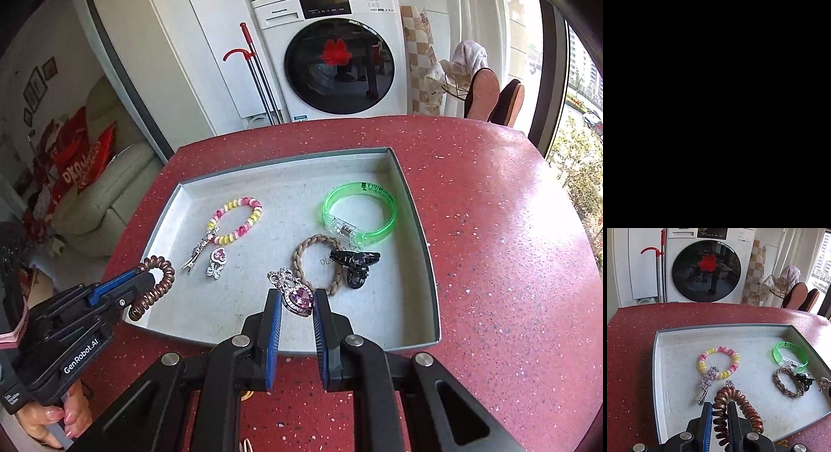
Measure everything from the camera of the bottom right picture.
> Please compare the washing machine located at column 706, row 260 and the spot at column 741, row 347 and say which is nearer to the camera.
The spot at column 741, row 347.
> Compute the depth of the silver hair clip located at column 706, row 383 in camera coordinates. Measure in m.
0.201 m.
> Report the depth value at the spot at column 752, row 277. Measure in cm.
119.7 cm.
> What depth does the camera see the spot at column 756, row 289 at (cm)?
125.9 cm.
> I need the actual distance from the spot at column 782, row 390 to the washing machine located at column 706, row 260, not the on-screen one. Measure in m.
1.007 m.
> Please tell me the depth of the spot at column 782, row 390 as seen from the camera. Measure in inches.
8.6 in.
